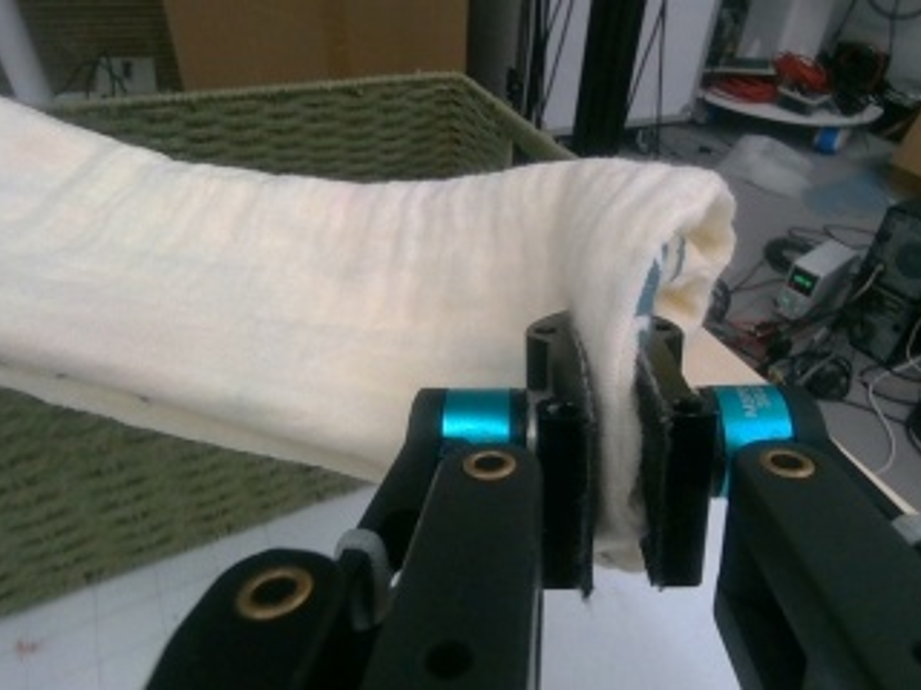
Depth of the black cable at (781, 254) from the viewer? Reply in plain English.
The camera is separated from the black cable at (781, 254) by 1846 mm.

